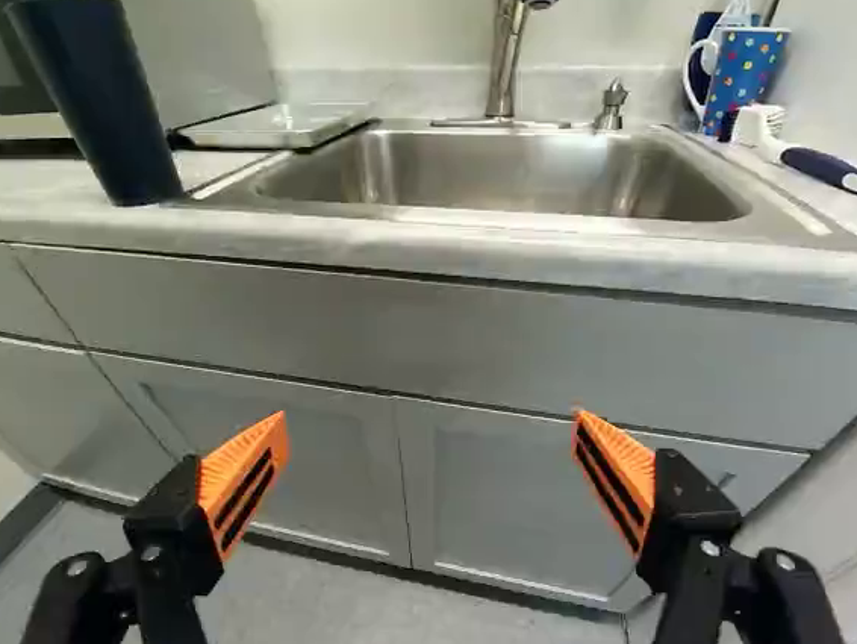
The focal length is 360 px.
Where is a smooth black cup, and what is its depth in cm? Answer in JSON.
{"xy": [77, 41], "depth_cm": 28.2}
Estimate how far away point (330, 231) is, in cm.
32.5
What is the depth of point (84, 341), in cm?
48.4
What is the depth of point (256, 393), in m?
0.467
